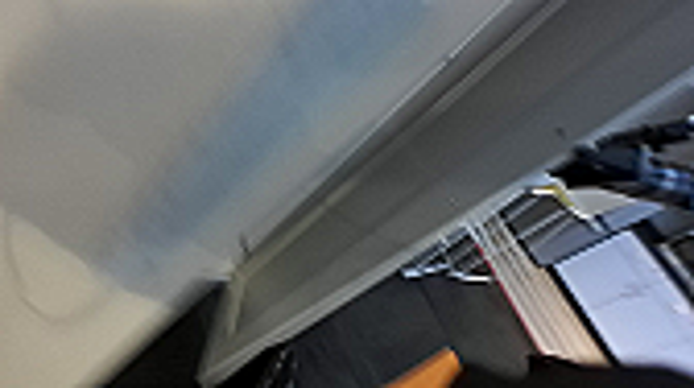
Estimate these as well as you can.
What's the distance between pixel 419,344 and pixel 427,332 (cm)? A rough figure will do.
approximately 12 centimetres
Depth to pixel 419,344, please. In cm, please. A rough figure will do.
approximately 174 centimetres
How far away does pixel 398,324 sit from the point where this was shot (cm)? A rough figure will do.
approximately 173 centimetres
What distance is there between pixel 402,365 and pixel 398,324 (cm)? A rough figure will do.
approximately 20 centimetres
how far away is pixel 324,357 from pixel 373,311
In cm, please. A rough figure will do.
approximately 38 centimetres
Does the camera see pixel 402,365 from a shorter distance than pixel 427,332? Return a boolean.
true
